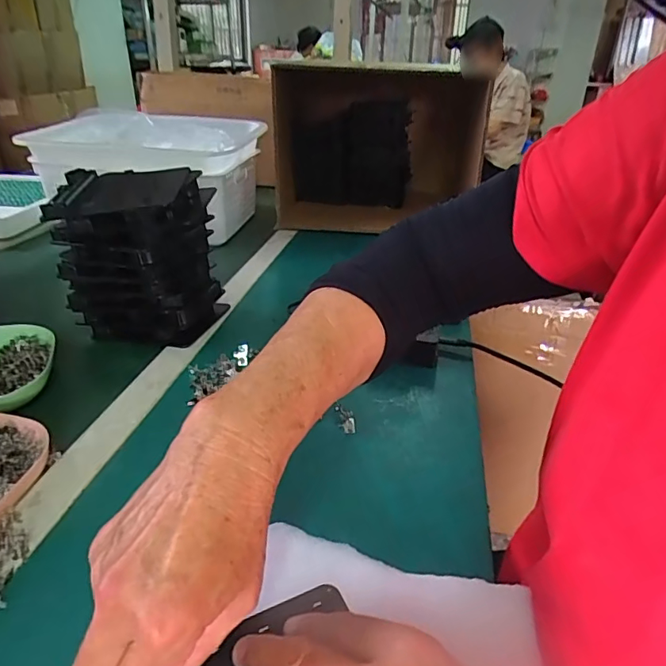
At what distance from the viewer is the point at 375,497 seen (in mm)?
399

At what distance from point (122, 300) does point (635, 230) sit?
482mm

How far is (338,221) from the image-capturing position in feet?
3.32

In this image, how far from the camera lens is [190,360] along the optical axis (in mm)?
545

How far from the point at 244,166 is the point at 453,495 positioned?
699 mm

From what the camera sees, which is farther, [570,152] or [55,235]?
[55,235]

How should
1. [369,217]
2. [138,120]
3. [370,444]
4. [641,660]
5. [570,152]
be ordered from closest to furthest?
1. [641,660]
2. [570,152]
3. [370,444]
4. [138,120]
5. [369,217]

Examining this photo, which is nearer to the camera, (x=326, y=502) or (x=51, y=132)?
(x=326, y=502)

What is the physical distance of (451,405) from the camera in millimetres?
492

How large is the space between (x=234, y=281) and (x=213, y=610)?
1.899ft

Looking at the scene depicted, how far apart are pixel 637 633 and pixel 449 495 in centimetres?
20.1

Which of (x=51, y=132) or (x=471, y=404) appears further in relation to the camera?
(x=51, y=132)

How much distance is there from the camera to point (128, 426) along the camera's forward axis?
0.45 metres

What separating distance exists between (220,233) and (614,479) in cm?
84.0

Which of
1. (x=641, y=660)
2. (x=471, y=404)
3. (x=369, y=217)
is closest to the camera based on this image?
(x=641, y=660)

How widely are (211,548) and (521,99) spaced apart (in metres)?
2.39

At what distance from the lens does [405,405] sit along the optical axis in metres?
0.50

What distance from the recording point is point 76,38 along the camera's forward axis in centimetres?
231.9

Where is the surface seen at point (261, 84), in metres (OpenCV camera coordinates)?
(-0.158, -0.548, 1.109)

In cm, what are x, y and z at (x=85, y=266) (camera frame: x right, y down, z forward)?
(-26.5, -7.1, 53.9)

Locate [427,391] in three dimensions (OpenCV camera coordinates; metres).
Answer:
(0.098, 0.060, 0.519)

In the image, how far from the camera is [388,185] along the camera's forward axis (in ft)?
3.47

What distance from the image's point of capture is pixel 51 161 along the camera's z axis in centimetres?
81.2
